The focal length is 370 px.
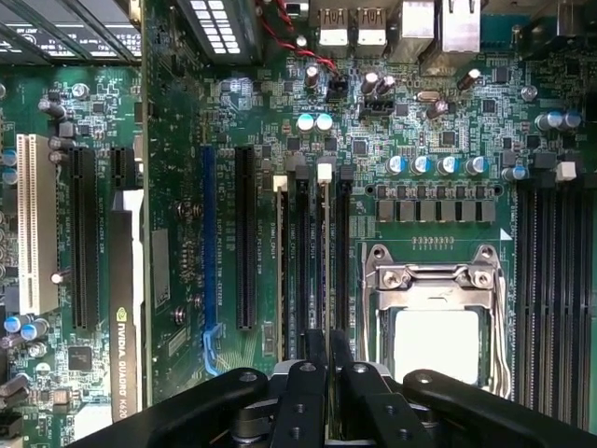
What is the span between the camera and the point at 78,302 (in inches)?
7.13

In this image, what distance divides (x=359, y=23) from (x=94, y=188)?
0.499 ft

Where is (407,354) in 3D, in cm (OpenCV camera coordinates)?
(5.5, 6.3, 18.4)

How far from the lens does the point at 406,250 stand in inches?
7.41

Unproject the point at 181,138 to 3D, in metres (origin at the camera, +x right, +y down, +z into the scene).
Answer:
(-0.046, -0.036, 0.146)

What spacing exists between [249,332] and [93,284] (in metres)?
0.083

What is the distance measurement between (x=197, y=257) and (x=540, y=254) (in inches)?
6.79

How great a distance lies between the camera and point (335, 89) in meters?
0.174

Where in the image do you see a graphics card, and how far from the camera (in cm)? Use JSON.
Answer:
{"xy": [126, 307], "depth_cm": 11.9}

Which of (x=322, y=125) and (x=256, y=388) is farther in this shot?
(x=322, y=125)

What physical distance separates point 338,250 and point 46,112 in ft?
0.518

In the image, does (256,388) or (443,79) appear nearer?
(256,388)

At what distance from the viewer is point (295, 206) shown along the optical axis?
18.3cm

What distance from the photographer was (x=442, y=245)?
18.8 cm

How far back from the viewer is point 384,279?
184mm

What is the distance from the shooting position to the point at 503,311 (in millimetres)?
188

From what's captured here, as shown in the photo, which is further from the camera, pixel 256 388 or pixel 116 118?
pixel 116 118

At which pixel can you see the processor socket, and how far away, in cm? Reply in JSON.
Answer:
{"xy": [437, 321], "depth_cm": 18.4}

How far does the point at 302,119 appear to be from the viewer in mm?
179
